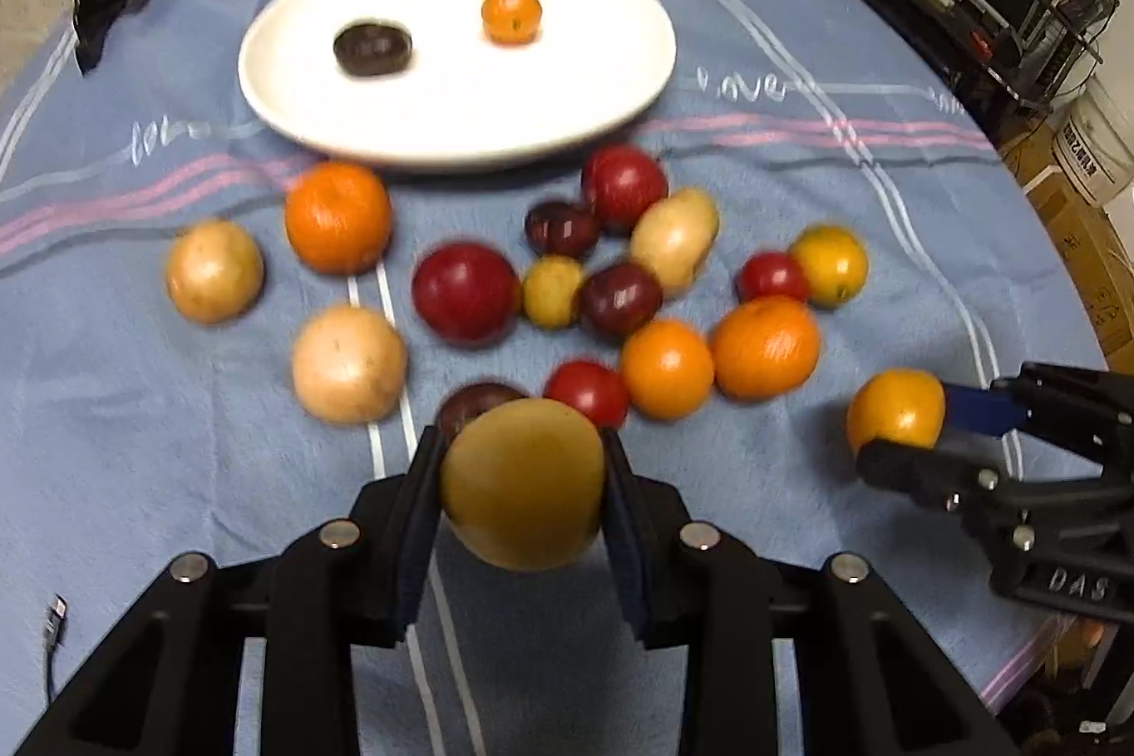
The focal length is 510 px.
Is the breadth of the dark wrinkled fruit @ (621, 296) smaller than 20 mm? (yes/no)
No

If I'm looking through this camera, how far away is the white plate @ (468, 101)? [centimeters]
Around 25.8 cm.

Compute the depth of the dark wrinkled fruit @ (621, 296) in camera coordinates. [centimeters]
Close to 17.3 cm.

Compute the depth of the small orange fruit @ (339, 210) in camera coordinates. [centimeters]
18.9 cm or so.

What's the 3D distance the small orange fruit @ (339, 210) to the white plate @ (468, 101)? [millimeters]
My estimate is 109 mm.

